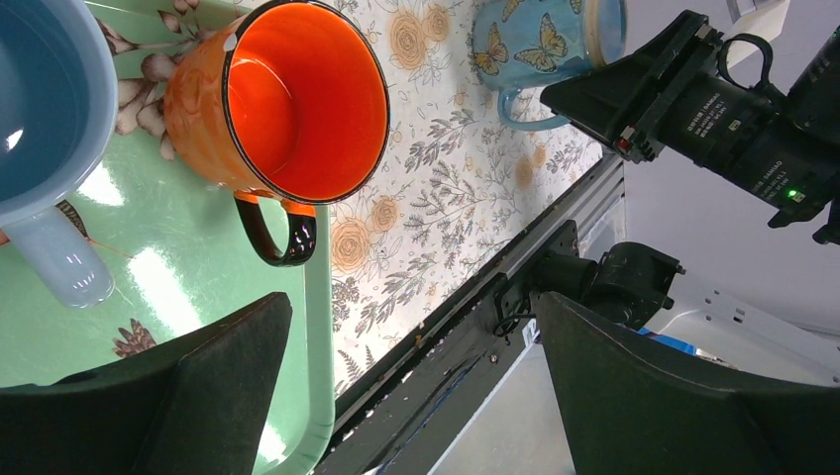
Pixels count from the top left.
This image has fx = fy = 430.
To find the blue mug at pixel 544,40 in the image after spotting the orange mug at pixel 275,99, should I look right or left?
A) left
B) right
B

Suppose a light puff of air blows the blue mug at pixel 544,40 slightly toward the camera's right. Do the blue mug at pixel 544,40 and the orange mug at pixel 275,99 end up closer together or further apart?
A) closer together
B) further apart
B

